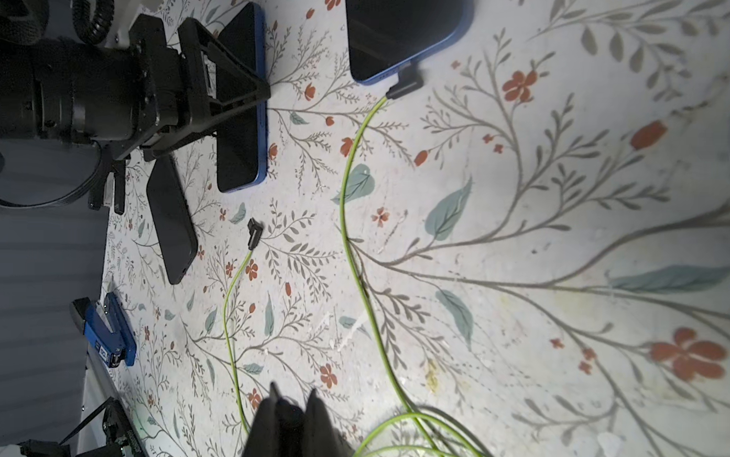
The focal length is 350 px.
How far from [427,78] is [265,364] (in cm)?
21.7

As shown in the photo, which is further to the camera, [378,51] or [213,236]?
[213,236]

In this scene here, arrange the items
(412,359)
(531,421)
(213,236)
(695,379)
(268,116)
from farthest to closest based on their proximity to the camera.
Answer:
(213,236) → (268,116) → (412,359) → (531,421) → (695,379)

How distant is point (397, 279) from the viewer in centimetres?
20.0

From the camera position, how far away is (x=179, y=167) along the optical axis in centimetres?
37.7

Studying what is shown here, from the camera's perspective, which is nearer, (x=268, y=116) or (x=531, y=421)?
(x=531, y=421)

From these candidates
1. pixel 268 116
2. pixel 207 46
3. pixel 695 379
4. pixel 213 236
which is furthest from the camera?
pixel 213 236

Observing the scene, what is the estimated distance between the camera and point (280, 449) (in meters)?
0.07

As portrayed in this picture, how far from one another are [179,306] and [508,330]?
0.33 metres

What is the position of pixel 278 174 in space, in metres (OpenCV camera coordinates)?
(-0.068, -0.039, 0.265)

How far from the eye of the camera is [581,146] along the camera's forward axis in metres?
0.15

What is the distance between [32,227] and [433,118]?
0.68 metres

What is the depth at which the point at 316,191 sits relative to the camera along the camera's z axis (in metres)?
0.24

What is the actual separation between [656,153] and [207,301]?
325 millimetres

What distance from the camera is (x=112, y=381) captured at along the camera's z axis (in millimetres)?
503

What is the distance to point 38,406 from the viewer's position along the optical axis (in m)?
0.56

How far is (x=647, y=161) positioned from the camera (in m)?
0.14

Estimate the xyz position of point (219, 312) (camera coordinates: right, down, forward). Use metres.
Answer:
(-0.136, 0.073, 0.310)

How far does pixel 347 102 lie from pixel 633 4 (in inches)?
5.25

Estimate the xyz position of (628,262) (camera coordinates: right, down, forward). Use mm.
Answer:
(90, 11, 145)

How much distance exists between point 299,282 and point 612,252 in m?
0.17

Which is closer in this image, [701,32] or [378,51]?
[701,32]

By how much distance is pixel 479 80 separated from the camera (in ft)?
0.58
